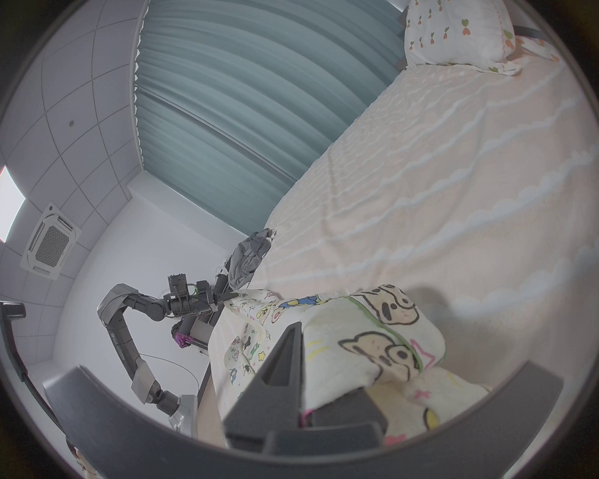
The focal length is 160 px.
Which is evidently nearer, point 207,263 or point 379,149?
point 379,149

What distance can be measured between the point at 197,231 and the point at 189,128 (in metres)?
1.62

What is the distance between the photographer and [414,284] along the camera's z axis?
0.415ft

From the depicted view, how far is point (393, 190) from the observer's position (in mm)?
227

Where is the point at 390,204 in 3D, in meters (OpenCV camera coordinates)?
(0.136, -0.052, 0.218)

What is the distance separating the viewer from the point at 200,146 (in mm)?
1511

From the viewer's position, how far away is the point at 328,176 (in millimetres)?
591

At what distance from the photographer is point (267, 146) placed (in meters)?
1.40

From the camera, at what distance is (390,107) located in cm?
40.9

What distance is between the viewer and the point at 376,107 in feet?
1.83

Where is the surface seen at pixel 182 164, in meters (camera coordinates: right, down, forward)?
(-1.609, -1.039, 1.813)

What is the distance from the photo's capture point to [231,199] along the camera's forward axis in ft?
7.05

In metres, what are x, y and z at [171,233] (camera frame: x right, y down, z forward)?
(-2.113, -0.101, 2.235)

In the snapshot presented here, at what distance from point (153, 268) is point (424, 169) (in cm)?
315.3

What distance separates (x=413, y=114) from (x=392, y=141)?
3.71 inches

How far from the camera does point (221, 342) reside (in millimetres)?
645

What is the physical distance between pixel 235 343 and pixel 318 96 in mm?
1504

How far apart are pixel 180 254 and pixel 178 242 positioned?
0.20 m

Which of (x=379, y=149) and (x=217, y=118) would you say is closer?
(x=379, y=149)

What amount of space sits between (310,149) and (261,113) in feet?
1.74

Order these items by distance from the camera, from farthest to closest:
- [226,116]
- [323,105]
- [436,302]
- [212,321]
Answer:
[212,321] > [226,116] > [323,105] > [436,302]

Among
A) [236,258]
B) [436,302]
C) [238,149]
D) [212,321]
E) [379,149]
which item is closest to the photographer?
[436,302]

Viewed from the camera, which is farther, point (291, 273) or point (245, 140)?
point (245, 140)
